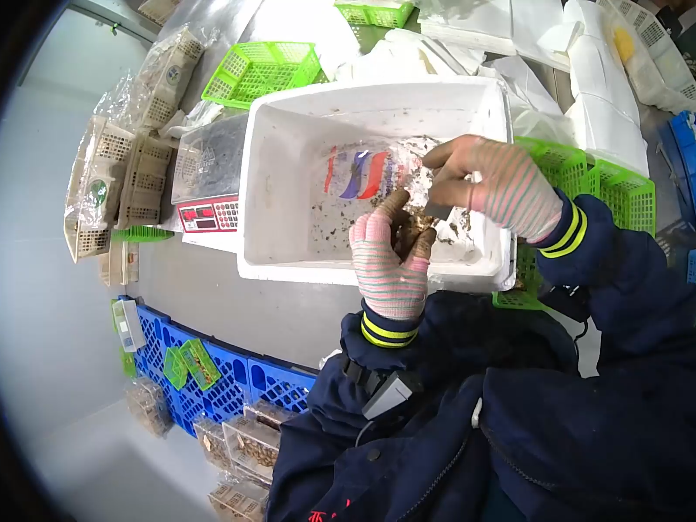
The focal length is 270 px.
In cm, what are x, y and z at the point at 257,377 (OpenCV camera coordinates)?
(-56.8, 69.6, 145.5)

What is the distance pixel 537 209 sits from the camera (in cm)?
17.5

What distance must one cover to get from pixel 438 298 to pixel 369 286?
327 millimetres

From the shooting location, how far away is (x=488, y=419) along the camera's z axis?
170 millimetres

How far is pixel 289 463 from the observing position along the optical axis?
0.819 feet

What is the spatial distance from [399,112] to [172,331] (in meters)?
2.019

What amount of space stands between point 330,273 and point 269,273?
0.096 meters

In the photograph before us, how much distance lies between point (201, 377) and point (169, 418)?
38.75 inches

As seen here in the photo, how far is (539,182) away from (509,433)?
20.6 cm

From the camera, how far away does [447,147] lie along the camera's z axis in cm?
22.6

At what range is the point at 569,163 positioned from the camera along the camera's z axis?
41.8 cm

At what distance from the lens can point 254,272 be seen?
41.1cm

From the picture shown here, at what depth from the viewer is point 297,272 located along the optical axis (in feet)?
1.325

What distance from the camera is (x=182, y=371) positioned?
1586mm

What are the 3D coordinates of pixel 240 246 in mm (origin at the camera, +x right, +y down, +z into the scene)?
(-175, -24, 411)

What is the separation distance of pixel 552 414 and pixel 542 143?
1.604 feet

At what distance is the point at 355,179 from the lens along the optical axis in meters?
0.578

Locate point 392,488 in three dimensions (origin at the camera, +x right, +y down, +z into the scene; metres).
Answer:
(0.026, 0.172, 0.145)
